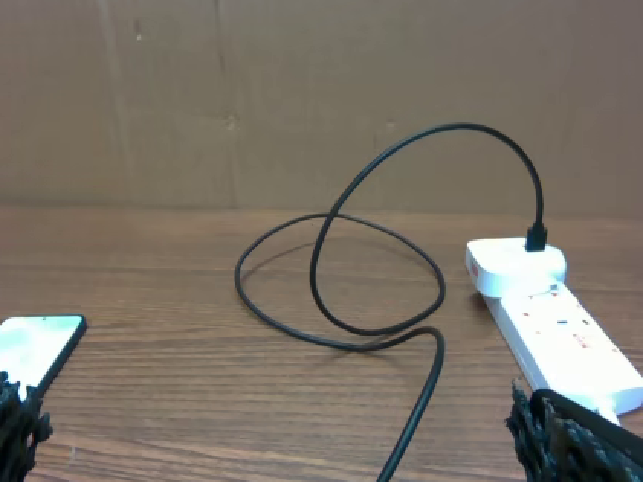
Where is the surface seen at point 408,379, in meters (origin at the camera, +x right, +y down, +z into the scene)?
(0.061, 0.098, 0.361)

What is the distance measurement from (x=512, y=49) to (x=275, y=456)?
0.462m

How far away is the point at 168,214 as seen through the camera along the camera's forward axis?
0.631 metres

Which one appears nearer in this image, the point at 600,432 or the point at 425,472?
the point at 600,432

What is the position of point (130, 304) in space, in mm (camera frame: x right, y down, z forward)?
(-177, 58, 447)

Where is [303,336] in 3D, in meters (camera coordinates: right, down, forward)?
(-0.016, 0.077, 0.402)

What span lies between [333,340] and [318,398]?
63mm

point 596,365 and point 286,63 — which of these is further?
point 286,63

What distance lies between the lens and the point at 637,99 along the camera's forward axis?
0.540 meters

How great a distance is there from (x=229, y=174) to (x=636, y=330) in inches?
17.75

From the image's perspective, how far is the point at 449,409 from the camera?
336mm

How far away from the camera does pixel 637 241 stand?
0.544 metres

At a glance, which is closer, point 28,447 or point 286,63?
point 28,447

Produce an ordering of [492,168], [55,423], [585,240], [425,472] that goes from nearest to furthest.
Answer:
[425,472], [55,423], [585,240], [492,168]

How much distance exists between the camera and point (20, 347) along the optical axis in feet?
1.245

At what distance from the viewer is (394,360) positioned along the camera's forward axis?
0.378 m

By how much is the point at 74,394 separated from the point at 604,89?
0.580 metres

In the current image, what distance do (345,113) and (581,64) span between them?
0.248m

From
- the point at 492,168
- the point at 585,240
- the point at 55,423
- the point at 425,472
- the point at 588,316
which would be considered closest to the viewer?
the point at 425,472

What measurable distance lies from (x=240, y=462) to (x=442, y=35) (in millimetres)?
456

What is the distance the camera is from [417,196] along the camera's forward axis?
0.614m

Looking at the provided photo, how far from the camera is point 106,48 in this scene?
1.858 feet

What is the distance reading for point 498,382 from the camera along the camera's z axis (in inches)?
14.10
